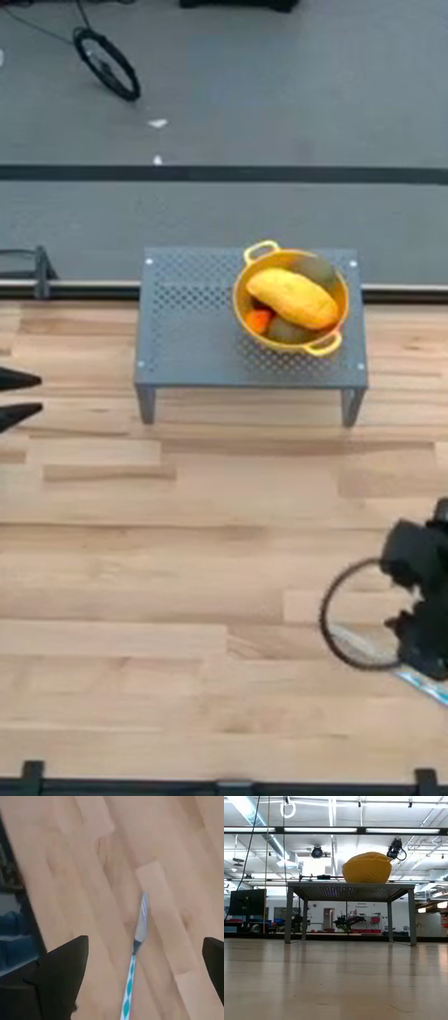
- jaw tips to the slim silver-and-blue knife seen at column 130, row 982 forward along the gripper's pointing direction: 17.3cm.
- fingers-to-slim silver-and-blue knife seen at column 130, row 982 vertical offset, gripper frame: Down by 17.4cm.
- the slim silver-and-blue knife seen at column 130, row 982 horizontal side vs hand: Left.
